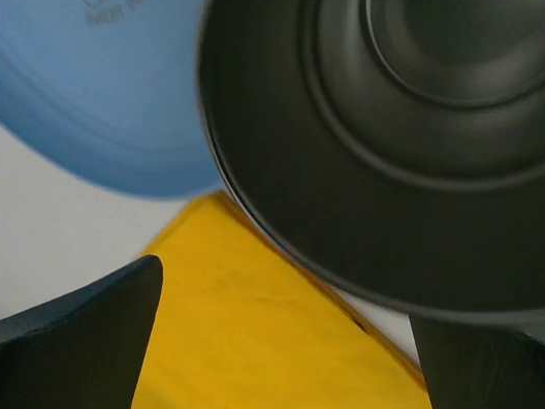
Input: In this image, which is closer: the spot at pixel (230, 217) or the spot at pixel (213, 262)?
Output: the spot at pixel (230, 217)
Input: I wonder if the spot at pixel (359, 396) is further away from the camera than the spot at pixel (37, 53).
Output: yes
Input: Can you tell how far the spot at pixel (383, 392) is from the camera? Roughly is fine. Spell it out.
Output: twenty-six centimetres
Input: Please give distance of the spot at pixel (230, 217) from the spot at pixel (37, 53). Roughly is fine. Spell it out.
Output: twelve centimetres
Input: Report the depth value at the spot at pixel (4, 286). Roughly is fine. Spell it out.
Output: forty-six centimetres
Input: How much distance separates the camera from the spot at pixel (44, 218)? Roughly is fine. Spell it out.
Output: thirty-one centimetres
